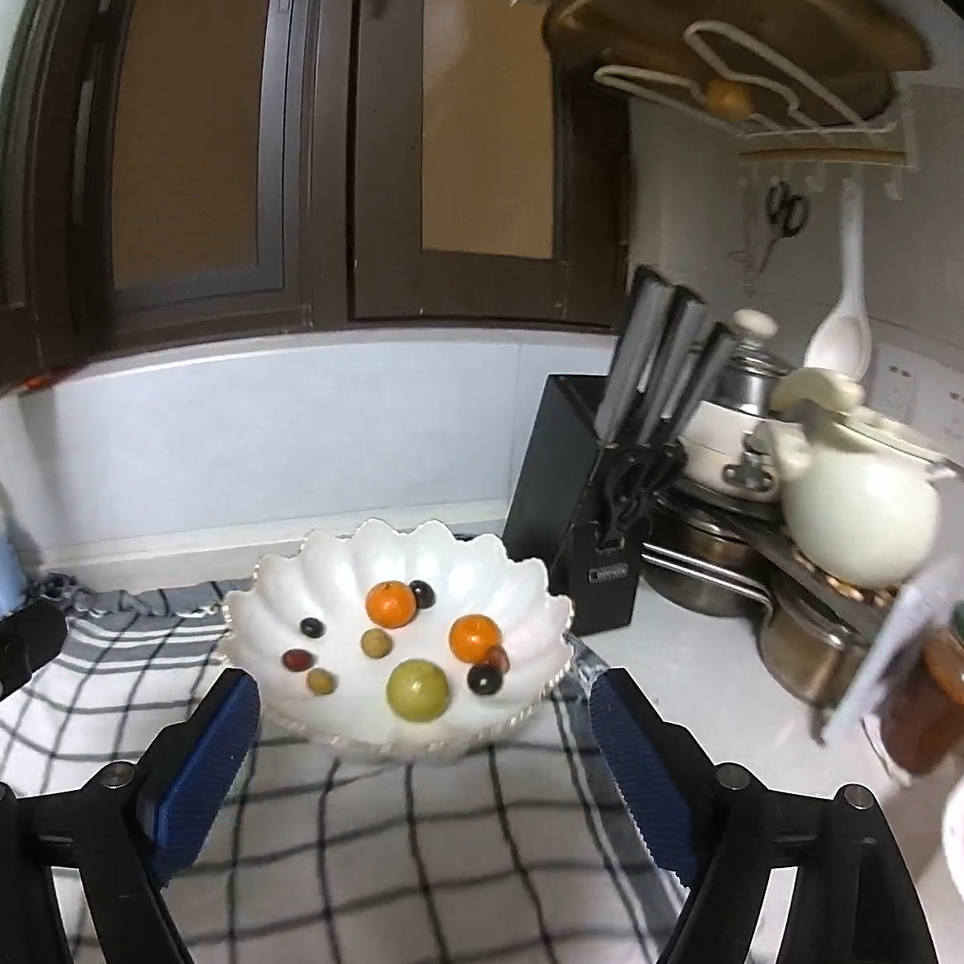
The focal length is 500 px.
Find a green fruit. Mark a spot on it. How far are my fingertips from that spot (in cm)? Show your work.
Where the fingertips would meet: at (429, 670), depth: about 12.9 cm
Green fruit: at (419, 686), depth: about 34.9 cm
Forward = object depth - fingertip depth = 34.9 - 12.9 = 22.0 cm
Right of the fingertips: about -0.5 cm
Down from the fingertips: about 7.4 cm
Straight-line distance = sqrt(forward^2 + right^2 + down^2) = sqrt(22.0^2 + (-0.5)^2 + 7.4^2) = 23.2 cm
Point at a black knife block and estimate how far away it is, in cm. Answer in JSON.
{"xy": [558, 504], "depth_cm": 42.5}
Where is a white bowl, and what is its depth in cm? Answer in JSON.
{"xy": [326, 584], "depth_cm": 48.2}
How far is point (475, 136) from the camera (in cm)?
44.7
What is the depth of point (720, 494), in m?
0.437
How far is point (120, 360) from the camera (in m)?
0.439
